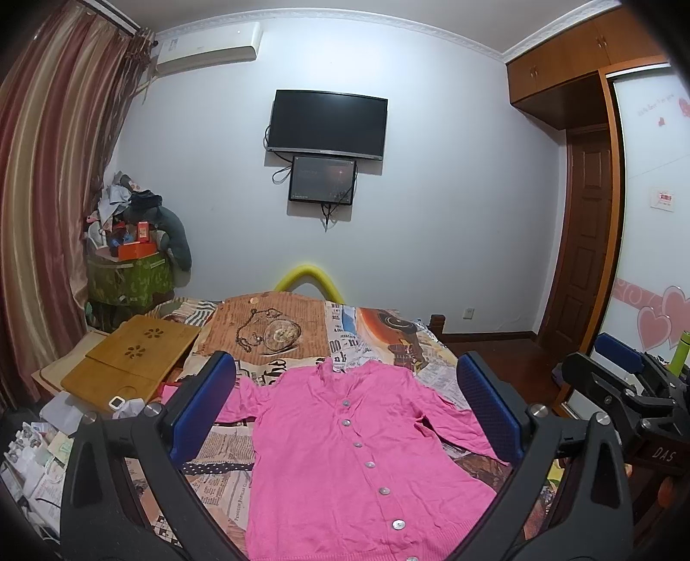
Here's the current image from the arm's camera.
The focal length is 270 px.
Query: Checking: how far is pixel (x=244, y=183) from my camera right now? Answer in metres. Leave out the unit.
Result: 1.588
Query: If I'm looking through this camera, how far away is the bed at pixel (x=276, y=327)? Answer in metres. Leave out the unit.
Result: 0.880
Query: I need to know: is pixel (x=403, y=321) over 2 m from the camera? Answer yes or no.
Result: No
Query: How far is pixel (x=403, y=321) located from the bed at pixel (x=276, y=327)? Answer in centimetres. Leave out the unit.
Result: 48.2
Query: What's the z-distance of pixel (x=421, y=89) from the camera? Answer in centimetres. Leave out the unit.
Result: 150.3
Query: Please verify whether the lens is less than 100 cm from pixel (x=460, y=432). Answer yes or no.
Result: Yes
